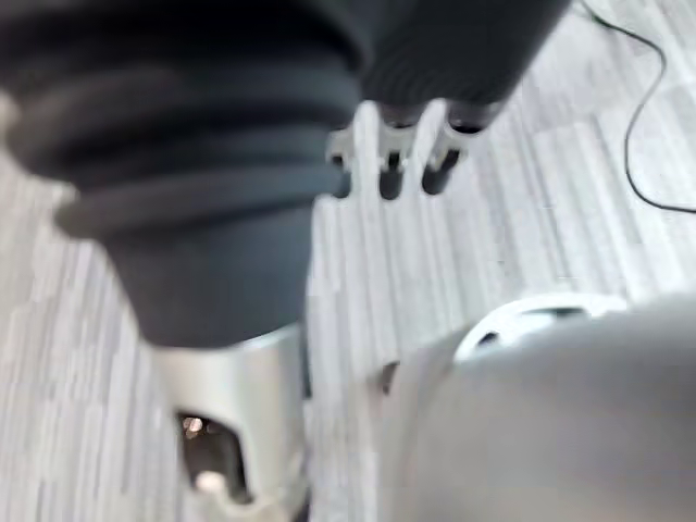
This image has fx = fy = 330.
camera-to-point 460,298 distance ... 57.1 cm
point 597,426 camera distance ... 11.9 cm
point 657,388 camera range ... 10.5 cm
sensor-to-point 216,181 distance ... 4.6 cm
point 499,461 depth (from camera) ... 15.2 cm
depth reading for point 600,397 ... 12.1 cm
